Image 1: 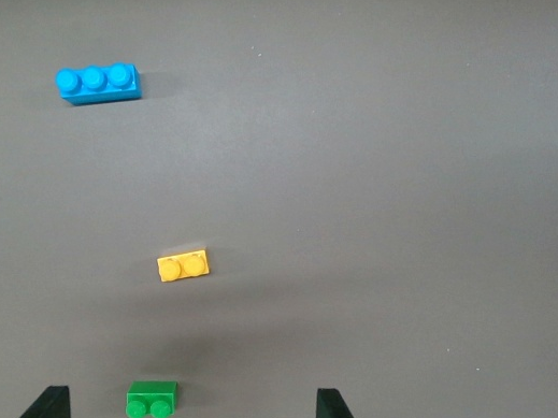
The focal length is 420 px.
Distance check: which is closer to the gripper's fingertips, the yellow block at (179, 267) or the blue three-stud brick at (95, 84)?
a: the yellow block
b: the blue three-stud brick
a
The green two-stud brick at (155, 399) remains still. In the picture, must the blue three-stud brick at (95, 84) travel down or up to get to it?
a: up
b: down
b
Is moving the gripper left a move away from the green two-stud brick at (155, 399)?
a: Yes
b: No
b
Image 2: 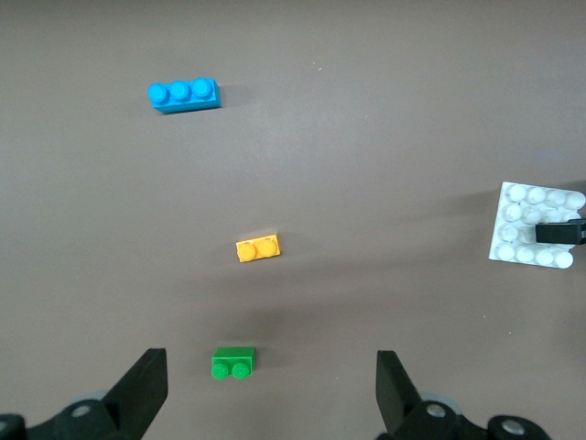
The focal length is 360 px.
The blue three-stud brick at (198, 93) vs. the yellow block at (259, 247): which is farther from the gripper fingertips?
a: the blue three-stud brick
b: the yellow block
a
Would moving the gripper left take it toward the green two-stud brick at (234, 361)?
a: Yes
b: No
a
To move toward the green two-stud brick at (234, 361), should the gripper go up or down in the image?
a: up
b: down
b
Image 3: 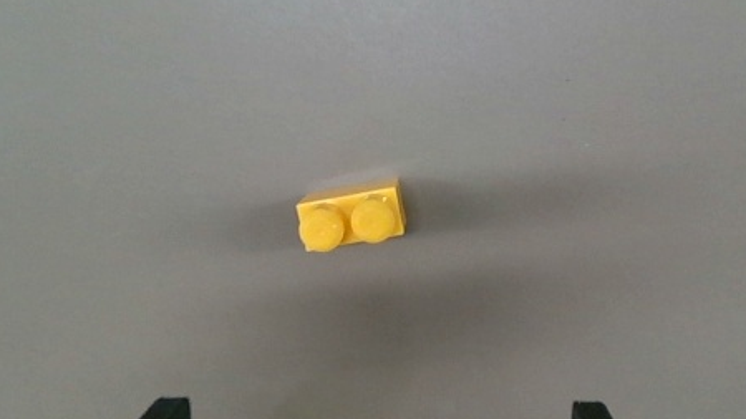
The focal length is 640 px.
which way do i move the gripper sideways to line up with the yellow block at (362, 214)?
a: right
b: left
b
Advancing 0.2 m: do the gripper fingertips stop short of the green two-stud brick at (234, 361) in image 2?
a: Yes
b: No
a
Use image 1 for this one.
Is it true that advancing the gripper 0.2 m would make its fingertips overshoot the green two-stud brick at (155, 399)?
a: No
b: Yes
a
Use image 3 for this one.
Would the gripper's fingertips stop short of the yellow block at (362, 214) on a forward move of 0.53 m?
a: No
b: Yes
a
